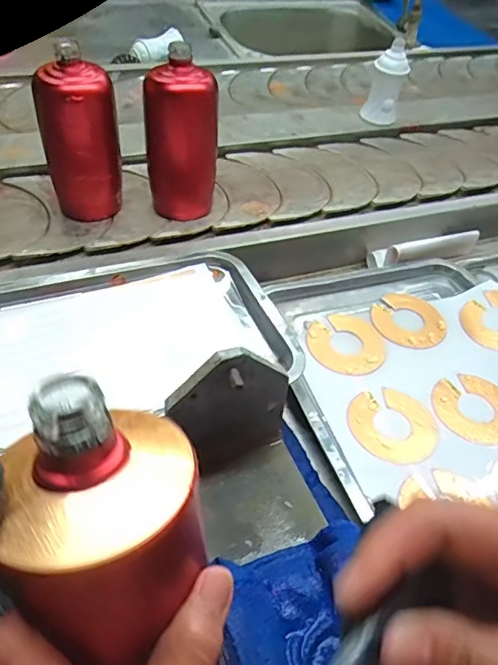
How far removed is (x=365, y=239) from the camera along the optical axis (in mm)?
693

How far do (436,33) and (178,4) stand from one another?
65.3 centimetres

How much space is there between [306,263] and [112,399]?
12.70 inches

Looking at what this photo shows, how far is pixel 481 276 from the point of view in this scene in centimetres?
66.7

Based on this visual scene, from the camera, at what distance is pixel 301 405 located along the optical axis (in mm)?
485

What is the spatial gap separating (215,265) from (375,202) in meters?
0.278

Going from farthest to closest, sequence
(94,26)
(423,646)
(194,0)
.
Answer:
(194,0) → (94,26) → (423,646)

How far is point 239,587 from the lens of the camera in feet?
1.134

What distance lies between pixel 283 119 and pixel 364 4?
35.17 inches

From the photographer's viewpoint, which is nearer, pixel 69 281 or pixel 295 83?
pixel 69 281

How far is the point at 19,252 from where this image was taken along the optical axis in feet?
1.897

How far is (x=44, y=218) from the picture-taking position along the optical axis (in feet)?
2.095

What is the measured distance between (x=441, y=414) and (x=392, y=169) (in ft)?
1.419

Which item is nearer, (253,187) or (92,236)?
(92,236)

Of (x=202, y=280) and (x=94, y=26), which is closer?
(x=202, y=280)

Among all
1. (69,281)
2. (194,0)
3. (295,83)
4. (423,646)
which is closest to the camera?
(423,646)

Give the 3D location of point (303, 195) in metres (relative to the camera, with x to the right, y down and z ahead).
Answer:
(0.076, -0.190, 0.727)

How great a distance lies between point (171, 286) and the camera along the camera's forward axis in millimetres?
532

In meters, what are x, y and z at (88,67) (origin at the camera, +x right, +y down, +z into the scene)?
(-0.168, -0.278, 0.552)

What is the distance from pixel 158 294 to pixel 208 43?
0.875 metres

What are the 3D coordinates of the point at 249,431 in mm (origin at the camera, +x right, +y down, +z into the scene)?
(1, 86, 455)

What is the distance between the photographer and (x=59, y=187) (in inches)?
24.28

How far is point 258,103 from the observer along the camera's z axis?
918 mm
